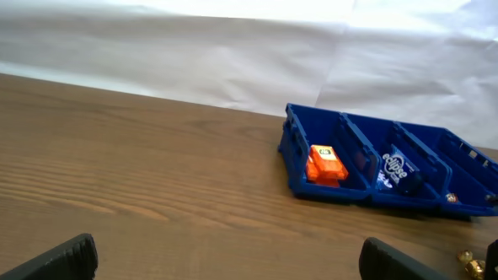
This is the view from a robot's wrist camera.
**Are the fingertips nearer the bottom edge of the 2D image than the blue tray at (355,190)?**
Yes

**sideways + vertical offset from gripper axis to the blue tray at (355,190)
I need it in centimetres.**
16.3cm right and 13.5cm down

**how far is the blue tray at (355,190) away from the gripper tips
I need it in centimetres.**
About 32.4cm

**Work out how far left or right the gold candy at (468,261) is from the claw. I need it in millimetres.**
286mm right

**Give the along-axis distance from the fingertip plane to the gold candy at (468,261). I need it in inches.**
About 7.2in

